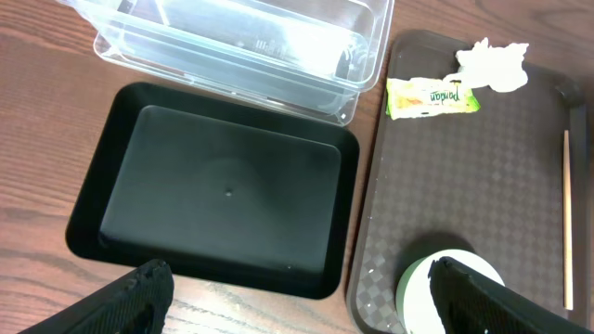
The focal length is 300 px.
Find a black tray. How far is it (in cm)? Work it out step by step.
Pixel: (215, 195)
Edges: (90, 166), (349, 212)
Size in pixels = sqrt((349 - 90)^2 + (212 - 166)^2) = 263 px
Real size ≈ 27.7 cm
Distance = focal length * real size / size in pixels = 300 * 27.7 / 263 = 31.6 cm
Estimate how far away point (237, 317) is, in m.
0.318
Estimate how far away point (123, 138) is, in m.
0.333
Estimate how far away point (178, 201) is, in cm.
33.5
